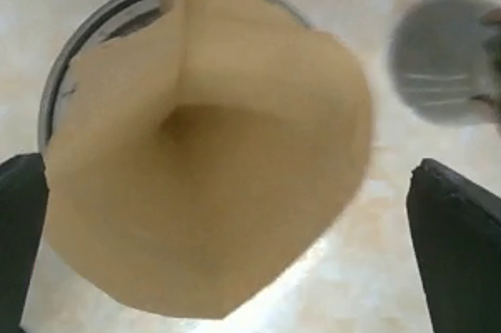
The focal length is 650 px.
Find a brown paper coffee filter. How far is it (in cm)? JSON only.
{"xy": [207, 150], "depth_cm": 27.4}
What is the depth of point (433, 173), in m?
0.131
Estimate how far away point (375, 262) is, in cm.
46.0
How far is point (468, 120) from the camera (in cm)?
46.2
